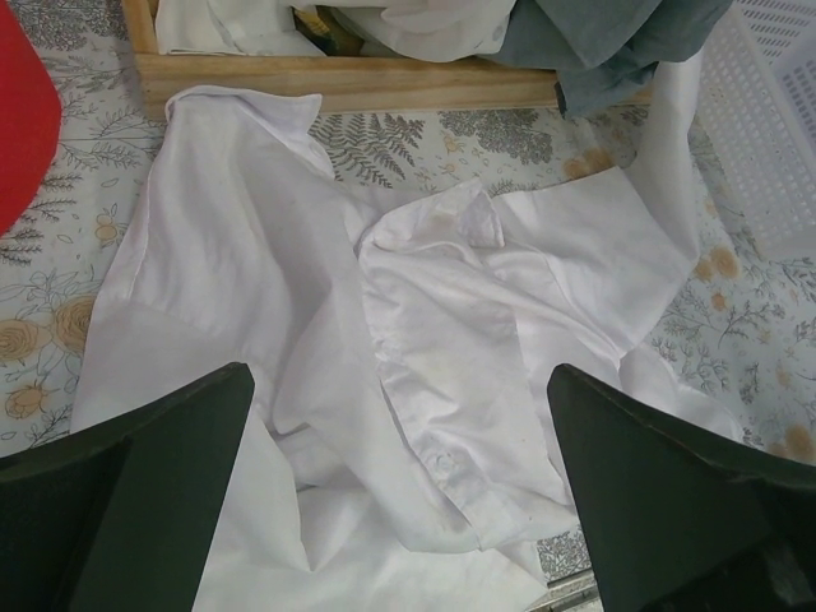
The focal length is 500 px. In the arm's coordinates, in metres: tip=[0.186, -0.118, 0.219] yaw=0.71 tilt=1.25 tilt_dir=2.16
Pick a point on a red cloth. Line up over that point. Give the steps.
Red cloth: at (29, 101)
Going straight down, the gripper lands at: (328, 420)
Error right in the image ≈ -0.197 m
Error up in the image ≈ 0.210 m
Image right, in the arm's axes = (cos(yaw), sin(yaw)) = (cos(0.71), sin(0.71)) = (0.758, 0.652)
Image up, in the arm's axes = (-sin(yaw), cos(yaw)) = (-0.652, 0.758)
Move = error right × image right + error up × image up = -0.197 × (0.758, 0.652) + 0.210 × (-0.652, 0.758) = (-0.286, 0.031) m
New position = tip + move = (0.186, -0.118) + (-0.286, 0.031) = (-0.100, -0.087) m
Length of the move = √((-0.286)² + 0.031²) = 0.288 m
Already lined up (within 0.02 m)? 0.288 ≥ 0.02, so no
